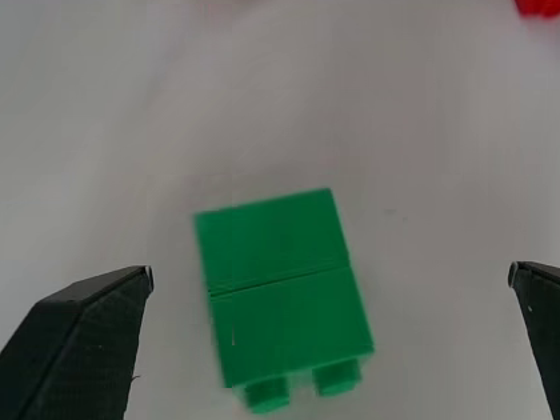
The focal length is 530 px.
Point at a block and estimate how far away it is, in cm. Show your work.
Position in the image: (282, 299)
Edges: (264, 200), (300, 371)
Span in pixels = √((300 - 264)² + (371 - 200)²) = 175 px
Physical span ≈ 3.9 cm
Distance from the camera = focal length × physical span / span in pixels = 530 × 3.9 / 175 = 11.8 cm
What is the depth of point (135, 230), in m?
0.145
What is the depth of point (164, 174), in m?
0.152
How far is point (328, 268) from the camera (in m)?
0.113
